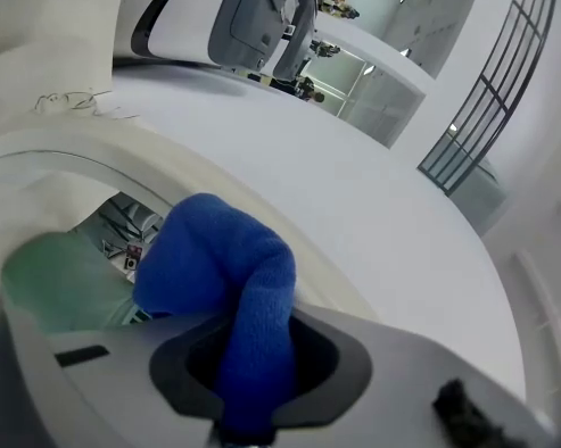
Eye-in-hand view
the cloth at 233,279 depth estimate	9.9cm
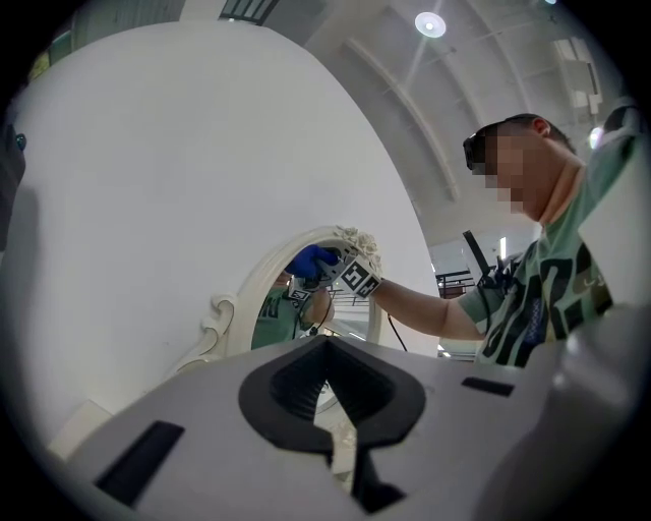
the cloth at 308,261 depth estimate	41.1cm
